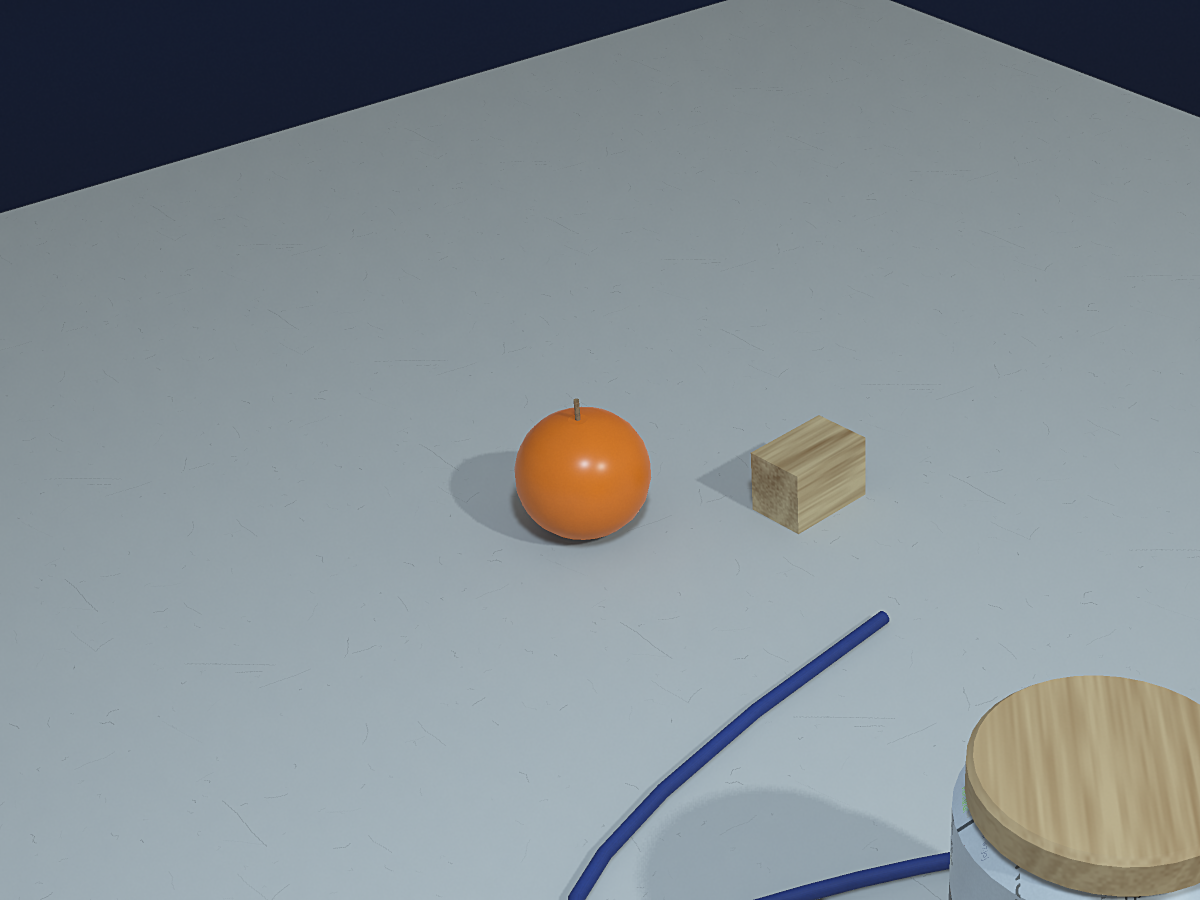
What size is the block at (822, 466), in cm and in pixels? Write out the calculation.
Actual size: about 5.9 cm
Edges: (753, 505), (865, 443)
Apparent size = sqrt((865 - 753)^2 + (505 - 443)^2) = 128 px
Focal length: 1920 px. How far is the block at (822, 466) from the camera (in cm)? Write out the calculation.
Distance from the camera = focal length * actual size / apparent size = 1920 * 5.9 / 128 = 88.5 cm
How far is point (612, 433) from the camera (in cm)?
85.5
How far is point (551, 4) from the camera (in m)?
3.440
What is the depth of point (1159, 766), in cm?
55.0
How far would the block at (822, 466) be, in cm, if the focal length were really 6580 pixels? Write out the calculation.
Distance from the camera = focal length * actual size / apparent size = 6580 * 5.9 / 128 = 303.3 cm
